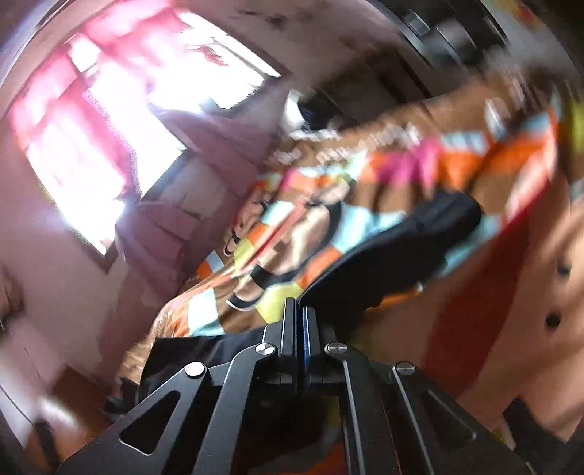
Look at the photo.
Question: Please compare point [290, 130] and point [411, 99] and say which is nearer to the camera. Tell me briefly.
Answer: Should be point [290, 130].

Question: Please compare point [428, 129] and point [185, 168] and say which is nearer to the camera. Tell me briefly.
Answer: Should be point [428, 129].

Question: Please compare point [312, 63] and point [171, 171] and say which is nearer to the camera. Tell me briefly.
Answer: Should be point [171, 171].

Question: How far off is point [258, 144] from whoever took this picture? Answer in a sentence.
Answer: It's about 118.4 centimetres away.

Question: Estimate the distance that separates point [185, 168] and point [312, 63]. Tell me briefly.
Answer: Roughly 124.6 centimetres in a straight line.

Question: Point [428, 129] is how far from point [290, 130]? Tell me briefly.
Answer: Somewhere around 101.4 centimetres.

